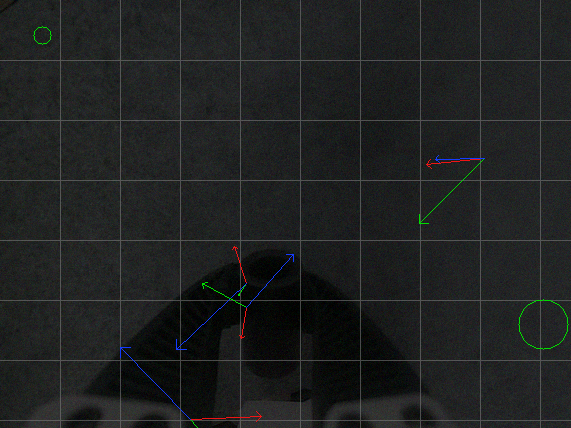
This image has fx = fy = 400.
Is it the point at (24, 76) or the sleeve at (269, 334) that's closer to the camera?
The sleeve at (269, 334).
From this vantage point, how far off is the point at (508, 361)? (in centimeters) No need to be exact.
25 centimetres.
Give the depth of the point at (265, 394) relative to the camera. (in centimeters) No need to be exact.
25 centimetres.
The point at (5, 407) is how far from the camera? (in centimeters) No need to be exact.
25 centimetres.
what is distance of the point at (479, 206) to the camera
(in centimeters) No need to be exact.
25 centimetres.
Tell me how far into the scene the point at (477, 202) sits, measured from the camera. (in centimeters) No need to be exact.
25 centimetres.
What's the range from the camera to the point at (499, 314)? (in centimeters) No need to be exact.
25 centimetres.
